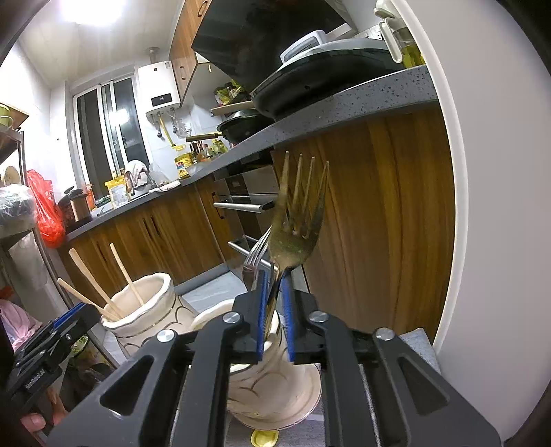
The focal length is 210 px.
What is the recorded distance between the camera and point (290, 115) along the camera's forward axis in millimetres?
357

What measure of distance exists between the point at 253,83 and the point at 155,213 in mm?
1095

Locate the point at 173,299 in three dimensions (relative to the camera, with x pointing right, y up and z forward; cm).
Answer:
(-8.5, -6.4, 16.0)

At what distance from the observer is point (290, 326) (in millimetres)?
76

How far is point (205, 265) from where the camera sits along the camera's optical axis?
5.079 ft

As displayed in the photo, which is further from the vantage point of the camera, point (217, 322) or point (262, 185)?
point (262, 185)

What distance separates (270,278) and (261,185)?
52.4 centimetres

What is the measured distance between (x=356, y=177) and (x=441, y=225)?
161mm

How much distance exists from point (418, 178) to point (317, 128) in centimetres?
17.9

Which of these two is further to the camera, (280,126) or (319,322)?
(280,126)

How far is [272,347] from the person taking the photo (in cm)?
12.1

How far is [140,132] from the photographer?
5.584ft

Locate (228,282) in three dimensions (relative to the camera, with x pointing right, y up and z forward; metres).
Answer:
(-0.328, -0.416, 1.496)

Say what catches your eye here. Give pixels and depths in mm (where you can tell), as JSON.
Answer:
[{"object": "gold fork", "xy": [297, 220]}, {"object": "small pot", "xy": [275, 388], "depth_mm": 116}]

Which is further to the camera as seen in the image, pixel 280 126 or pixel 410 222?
pixel 280 126

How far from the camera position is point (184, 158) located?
167.3cm

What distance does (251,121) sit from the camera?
1012mm

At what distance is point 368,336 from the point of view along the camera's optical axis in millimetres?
70
